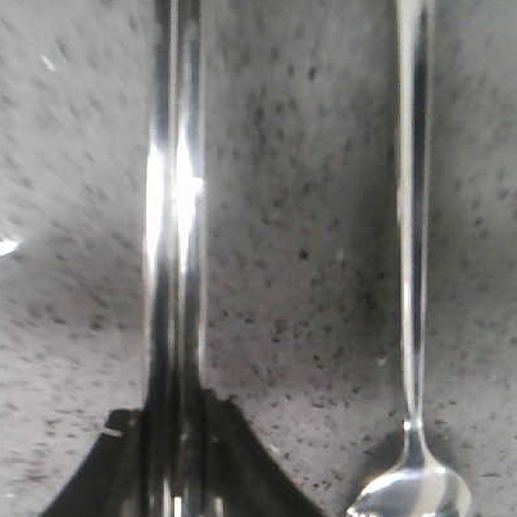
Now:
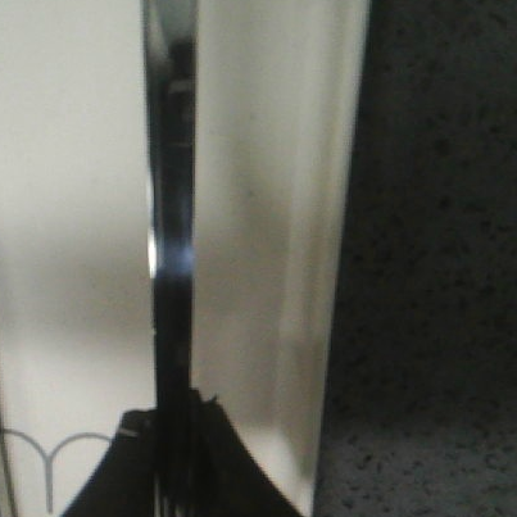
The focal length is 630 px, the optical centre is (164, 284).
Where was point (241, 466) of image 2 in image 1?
on the gripper
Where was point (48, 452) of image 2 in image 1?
out of view
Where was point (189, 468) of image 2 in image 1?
on the gripper
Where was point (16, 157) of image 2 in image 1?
out of view
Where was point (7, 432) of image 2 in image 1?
out of view
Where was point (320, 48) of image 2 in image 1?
out of view
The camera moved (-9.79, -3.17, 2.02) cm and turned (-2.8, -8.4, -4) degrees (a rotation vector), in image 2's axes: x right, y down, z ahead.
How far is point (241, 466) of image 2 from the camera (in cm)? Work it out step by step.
Same point in image 1: it moves with the camera, so can't triangulate
Depth by eye ≈ 8.9 cm
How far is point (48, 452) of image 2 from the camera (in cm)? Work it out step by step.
Same point in image 1: out of view, so can't triangulate
Depth by eye ≈ 15.7 cm
